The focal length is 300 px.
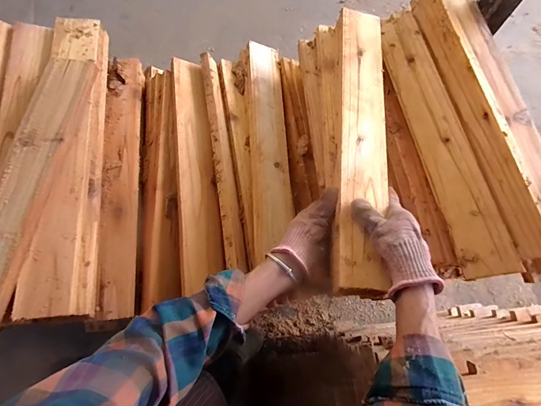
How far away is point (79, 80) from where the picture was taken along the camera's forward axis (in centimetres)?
47.1

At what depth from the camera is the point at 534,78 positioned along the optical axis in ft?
5.36

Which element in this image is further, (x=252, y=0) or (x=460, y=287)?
(x=252, y=0)

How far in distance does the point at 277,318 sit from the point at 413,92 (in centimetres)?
102.5

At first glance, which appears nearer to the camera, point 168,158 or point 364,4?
point 168,158

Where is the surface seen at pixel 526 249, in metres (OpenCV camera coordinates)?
(0.350, 0.064, 0.411)

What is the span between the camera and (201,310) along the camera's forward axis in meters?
0.36

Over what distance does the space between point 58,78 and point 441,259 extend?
663 mm

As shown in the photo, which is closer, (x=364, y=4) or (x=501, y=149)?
(x=501, y=149)

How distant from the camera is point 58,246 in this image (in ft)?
1.44

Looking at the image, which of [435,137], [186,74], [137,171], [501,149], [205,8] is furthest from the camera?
[205,8]

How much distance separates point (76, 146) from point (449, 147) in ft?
1.94

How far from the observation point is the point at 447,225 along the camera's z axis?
469mm

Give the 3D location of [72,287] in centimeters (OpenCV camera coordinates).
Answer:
(-28.0, 11.9, 42.4)

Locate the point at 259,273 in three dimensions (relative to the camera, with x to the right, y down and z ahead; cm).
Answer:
(-1.4, 9.3, 39.5)

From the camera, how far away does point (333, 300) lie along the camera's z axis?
50.73 inches

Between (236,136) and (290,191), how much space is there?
0.513ft

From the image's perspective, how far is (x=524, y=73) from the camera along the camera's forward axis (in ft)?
5.38

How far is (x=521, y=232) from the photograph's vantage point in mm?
418

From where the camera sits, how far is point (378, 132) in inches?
18.17

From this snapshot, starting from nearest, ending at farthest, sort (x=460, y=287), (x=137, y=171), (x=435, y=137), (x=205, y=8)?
(x=435, y=137) < (x=137, y=171) < (x=460, y=287) < (x=205, y=8)

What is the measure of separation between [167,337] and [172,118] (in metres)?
0.42

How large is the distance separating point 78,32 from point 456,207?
69.1 cm
